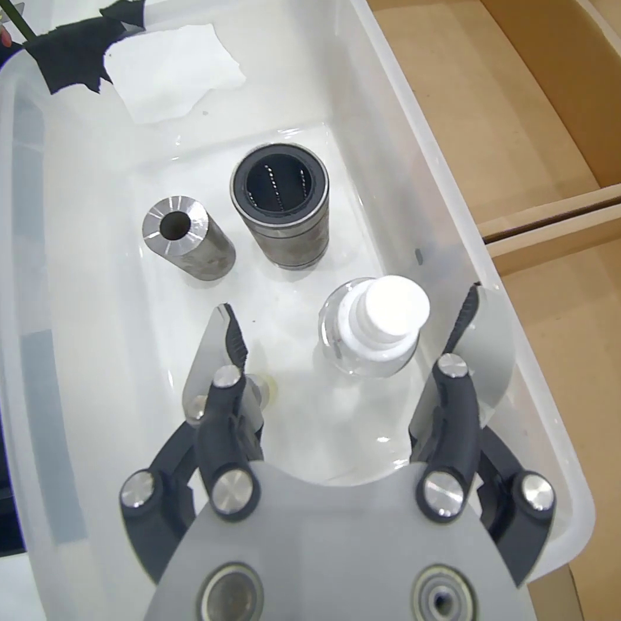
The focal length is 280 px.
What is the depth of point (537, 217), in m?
0.153
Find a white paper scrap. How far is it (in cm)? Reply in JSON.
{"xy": [171, 72], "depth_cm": 16.1}
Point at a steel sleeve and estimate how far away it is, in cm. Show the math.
Position in the image: (188, 239)
Edge pixels: (174, 264), (207, 212)
Span in the image = sqrt((207 - 174)**2 + (264 - 212)**2) = 62 px
Actual span ~ 3.6 cm
Distance from the camera = focal length * actual span / span in the image = 280 * 3.6 / 62 = 16.3 cm
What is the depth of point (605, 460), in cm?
18.6
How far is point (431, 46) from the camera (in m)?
0.259
